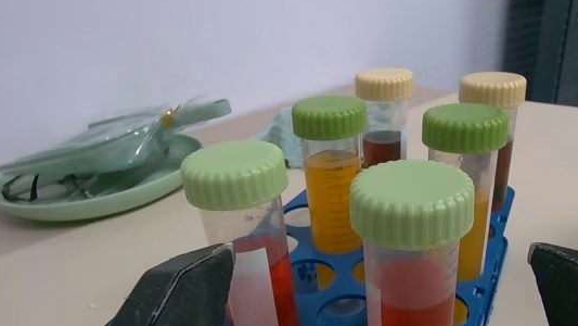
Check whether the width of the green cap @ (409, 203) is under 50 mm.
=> Yes
